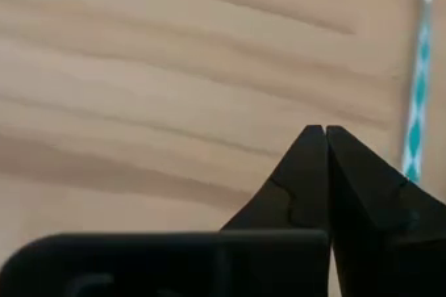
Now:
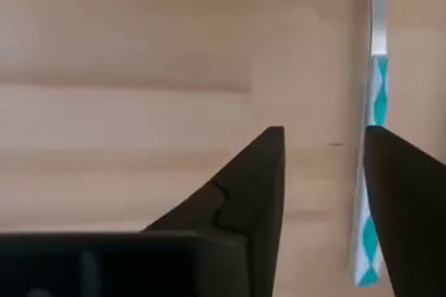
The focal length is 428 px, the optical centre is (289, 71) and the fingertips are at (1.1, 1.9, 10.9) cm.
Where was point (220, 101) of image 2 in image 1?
[338, 35]
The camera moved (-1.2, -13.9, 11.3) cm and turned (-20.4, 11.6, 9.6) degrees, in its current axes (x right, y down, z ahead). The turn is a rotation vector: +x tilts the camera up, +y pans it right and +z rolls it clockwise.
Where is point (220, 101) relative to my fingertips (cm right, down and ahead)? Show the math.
In image 1: (338, 35)
Lens distortion: small
With the camera's turn undone = (338, 35) rotated by (20.4, -11.6, -9.6) degrees = (230, -131)
Parallax in y = -131 - 101 = -232 px
Pixels from centre = -131 - 71 = -202 px
Depth = (focal length * move down - pixels from centre * move ahead) / parallax = (428 * (-13.9) - (-202) * 11.3) / (-232) = (-5949.2 - (-2282.6)) / (-232) = -3666.6 / (-232) = 15.8 cm
Right of the camera = (x - centre x) * depth / focal length = (220 - 289) * 15.8 / 428 = -2.5 cm
Down from the camera = (y - centre y) * depth / focal length = (101 - 71) * 15.8 / 428 = 1.1 cm
From the fingertips = (right, down, depth) - fingertips = (-2.5, 1.1, 15.8) - (1.1, 1.9, 10.9) = (-3.6, -0.8, 4.9) cm
Would the fingertips close on that exact spot? no
